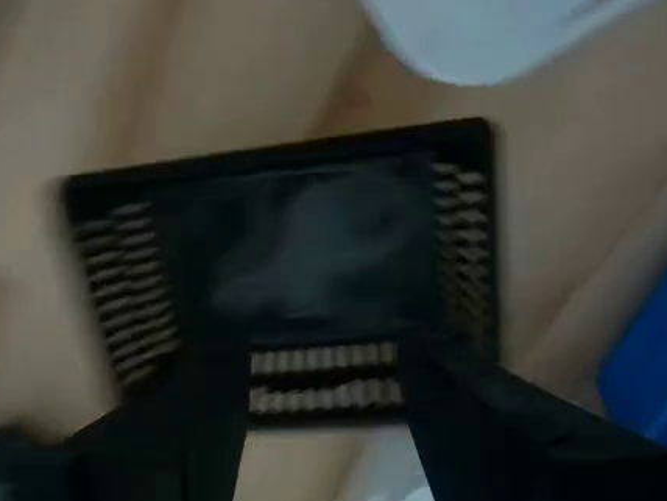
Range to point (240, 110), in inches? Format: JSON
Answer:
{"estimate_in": 8.1}
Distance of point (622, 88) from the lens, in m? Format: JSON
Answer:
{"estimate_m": 0.208}
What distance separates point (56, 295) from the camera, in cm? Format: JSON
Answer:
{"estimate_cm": 23.0}
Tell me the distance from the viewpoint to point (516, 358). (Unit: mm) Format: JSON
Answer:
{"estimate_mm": 245}
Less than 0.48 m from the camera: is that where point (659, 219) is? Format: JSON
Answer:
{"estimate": true}
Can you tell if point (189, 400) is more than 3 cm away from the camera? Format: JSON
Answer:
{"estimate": true}
